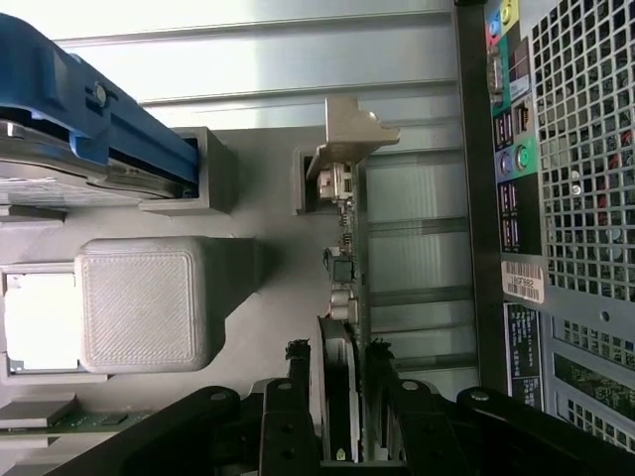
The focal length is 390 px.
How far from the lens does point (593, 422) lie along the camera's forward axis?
17.4cm

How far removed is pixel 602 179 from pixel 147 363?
0.496 ft

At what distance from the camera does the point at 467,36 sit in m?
0.206

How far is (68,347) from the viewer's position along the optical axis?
0.205 metres

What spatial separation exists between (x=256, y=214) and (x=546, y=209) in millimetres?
143

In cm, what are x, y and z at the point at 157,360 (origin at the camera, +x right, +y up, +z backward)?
(-3.3, -2.4, -8.0)

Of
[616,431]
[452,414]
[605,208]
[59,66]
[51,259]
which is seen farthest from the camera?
[51,259]

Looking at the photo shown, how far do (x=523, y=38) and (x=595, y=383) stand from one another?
0.156 metres

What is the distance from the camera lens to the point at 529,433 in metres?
0.084

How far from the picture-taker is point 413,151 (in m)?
0.223

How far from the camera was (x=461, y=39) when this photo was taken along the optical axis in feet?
0.679

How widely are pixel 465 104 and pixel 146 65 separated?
0.597ft

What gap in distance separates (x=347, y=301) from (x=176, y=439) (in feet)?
0.265

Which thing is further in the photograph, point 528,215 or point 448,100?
point 448,100

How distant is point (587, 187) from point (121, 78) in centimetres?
24.1

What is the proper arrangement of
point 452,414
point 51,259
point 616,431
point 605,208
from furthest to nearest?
point 51,259
point 616,431
point 605,208
point 452,414

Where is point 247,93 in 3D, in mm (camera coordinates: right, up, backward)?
(-40, 86, -224)

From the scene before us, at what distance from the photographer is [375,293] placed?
22.7 centimetres

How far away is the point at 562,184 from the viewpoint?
155 mm

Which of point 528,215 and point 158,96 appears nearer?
point 528,215

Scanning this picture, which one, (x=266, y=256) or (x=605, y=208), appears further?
(x=266, y=256)

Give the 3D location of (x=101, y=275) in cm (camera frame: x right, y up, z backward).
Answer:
(-4.4, -0.7, -7.9)

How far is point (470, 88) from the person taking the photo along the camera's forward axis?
207 millimetres
